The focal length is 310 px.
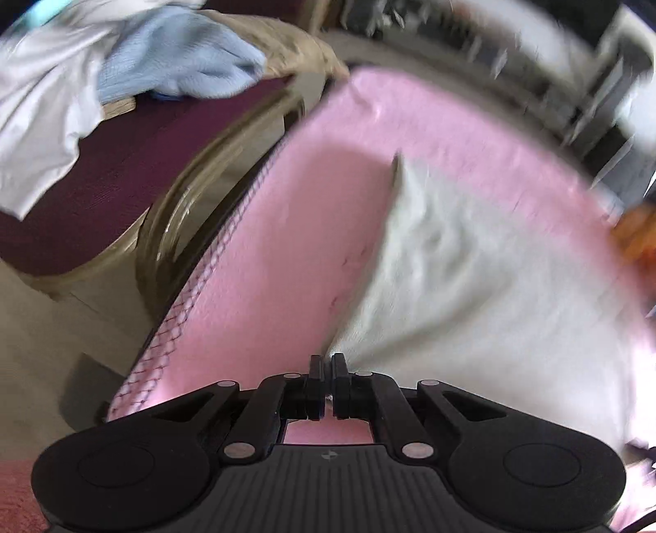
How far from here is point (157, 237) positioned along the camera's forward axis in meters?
0.190

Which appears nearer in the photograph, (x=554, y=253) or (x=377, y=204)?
(x=377, y=204)

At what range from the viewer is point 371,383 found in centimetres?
10.1

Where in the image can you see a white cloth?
(44, 110)

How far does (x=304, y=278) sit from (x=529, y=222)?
11.67 inches

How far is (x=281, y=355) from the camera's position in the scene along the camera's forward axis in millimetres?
178

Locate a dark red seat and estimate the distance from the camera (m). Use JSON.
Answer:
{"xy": [102, 180], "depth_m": 0.141}

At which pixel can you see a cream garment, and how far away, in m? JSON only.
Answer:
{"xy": [471, 282], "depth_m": 0.225}

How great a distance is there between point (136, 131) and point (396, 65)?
1.872 m

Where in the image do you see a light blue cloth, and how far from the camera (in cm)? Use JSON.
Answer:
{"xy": [176, 61], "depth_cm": 14.6}

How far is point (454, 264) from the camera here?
0.745ft

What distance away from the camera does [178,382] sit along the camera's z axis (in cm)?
15.4

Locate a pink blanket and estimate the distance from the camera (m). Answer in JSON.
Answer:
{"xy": [311, 213], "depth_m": 0.233}

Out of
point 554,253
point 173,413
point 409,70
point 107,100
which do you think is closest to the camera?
point 173,413

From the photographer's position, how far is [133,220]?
0.172 metres

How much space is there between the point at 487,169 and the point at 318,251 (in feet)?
0.936

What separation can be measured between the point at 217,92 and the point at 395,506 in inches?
9.95

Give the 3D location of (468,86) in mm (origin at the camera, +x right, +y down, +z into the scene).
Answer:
(944, -1413, 1628)

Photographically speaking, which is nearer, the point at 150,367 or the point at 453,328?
the point at 150,367

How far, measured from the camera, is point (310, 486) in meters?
0.050

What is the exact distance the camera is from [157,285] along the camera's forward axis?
0.668 ft

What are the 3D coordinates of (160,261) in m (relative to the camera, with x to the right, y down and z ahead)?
(-0.125, -0.021, 0.197)
